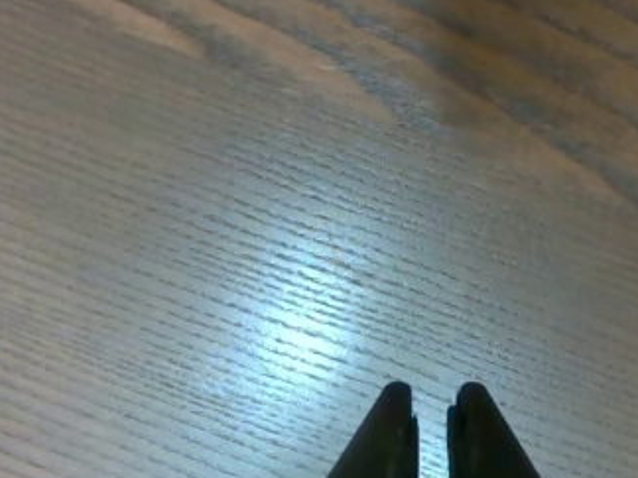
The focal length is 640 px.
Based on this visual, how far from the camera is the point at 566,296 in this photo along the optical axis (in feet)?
0.633

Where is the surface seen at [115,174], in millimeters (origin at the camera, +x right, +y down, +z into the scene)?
(-62, -21, 210)

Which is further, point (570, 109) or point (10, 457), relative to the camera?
point (10, 457)

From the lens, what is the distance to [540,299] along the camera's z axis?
0.639 feet

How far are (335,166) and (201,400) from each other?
0.092 meters

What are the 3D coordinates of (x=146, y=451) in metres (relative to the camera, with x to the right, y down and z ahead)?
(-0.057, 0.072, 0.236)

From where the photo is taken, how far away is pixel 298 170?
199 mm

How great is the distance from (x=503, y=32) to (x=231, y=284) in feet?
0.377

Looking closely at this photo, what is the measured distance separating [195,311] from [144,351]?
2.3 cm

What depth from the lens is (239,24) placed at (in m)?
0.190

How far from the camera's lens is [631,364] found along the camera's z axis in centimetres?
19.5

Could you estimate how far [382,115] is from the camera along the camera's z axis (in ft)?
0.619

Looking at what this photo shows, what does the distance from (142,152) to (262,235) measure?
0.146 ft

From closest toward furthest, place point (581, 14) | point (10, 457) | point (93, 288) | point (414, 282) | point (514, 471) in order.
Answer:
point (514, 471), point (581, 14), point (414, 282), point (93, 288), point (10, 457)

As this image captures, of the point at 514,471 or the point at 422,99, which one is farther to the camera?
the point at 422,99

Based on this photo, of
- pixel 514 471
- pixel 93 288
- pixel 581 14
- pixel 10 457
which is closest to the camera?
pixel 514 471

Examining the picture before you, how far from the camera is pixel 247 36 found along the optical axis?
191 millimetres

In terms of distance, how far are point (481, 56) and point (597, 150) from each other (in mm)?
45

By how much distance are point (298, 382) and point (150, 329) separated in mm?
51

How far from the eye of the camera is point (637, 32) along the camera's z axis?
0.550ft

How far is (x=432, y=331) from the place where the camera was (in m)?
0.205

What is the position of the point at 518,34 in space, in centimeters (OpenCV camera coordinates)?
(5.7, -5.9, 17.5)

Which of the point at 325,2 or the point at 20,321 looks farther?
the point at 20,321
